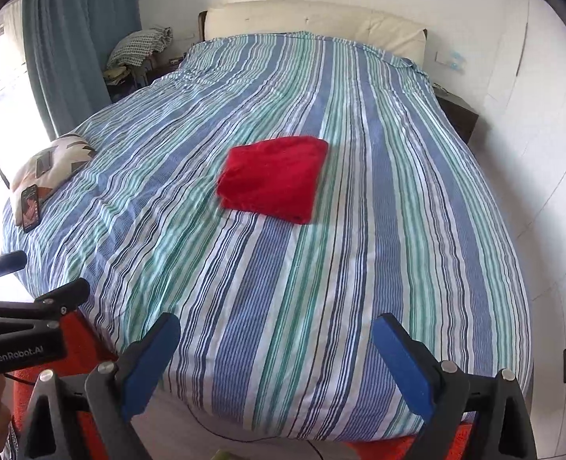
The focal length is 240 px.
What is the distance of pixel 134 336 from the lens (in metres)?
0.32

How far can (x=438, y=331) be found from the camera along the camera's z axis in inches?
12.08

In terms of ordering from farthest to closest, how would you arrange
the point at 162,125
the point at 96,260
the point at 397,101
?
the point at 397,101 > the point at 162,125 > the point at 96,260

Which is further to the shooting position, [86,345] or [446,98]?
[446,98]

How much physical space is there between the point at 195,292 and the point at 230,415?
0.679 ft

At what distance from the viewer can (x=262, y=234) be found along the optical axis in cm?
42.5

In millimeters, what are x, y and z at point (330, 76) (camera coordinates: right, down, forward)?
(253, -822, 1093)

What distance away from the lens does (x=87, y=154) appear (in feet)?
1.97

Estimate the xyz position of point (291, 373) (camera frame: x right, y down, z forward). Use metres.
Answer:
(0.012, 0.189, 0.283)

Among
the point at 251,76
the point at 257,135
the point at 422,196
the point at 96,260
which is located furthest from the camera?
the point at 251,76

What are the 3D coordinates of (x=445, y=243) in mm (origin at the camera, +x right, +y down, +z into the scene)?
(331, 21, 416)

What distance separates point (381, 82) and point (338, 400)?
1402 millimetres

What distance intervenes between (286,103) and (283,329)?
809mm

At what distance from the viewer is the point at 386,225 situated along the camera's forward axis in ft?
1.45

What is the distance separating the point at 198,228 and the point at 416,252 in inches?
16.14

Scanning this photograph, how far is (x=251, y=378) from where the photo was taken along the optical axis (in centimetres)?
28.3

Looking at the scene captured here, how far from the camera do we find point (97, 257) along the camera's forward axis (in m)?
0.38

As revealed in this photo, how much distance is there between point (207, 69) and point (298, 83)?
660 mm

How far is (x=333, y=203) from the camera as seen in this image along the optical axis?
1.540 feet

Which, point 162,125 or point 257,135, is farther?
point 162,125

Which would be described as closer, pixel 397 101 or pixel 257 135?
pixel 257 135

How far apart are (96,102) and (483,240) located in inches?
92.61

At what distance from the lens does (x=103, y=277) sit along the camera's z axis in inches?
13.94
